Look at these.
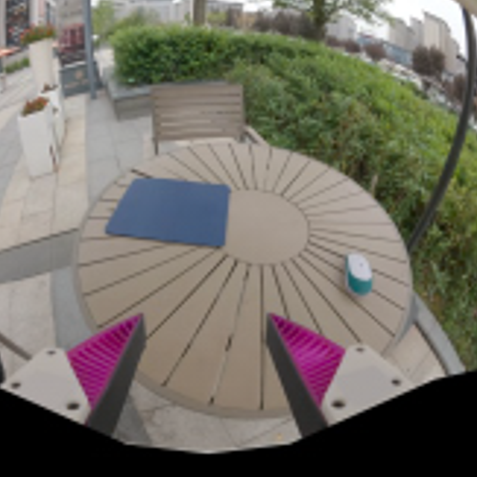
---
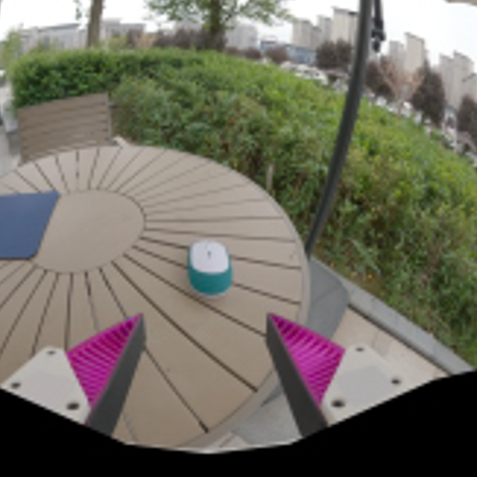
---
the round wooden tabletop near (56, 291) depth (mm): 279
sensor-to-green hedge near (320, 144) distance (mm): 1487
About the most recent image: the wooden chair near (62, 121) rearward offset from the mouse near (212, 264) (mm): 530
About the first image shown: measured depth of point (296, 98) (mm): 2426
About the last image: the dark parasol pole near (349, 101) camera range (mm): 668
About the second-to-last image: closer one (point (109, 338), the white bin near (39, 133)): point (109, 338)
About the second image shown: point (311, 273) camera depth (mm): 1344
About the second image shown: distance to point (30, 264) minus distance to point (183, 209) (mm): -187
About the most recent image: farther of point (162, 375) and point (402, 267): point (402, 267)
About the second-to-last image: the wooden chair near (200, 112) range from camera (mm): 1155
